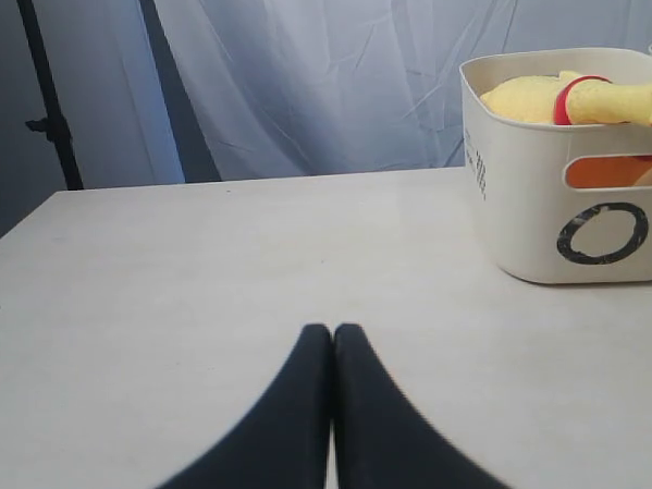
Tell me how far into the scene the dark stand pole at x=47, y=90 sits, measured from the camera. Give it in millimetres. about 782 millimetres
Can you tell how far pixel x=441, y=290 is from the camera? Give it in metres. about 0.468 metres
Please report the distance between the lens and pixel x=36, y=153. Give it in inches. about 44.0 inches
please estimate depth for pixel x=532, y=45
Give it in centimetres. about 73.4 centimetres
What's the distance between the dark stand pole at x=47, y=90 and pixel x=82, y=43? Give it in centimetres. about 30.9 centimetres
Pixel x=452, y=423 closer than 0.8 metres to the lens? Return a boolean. true
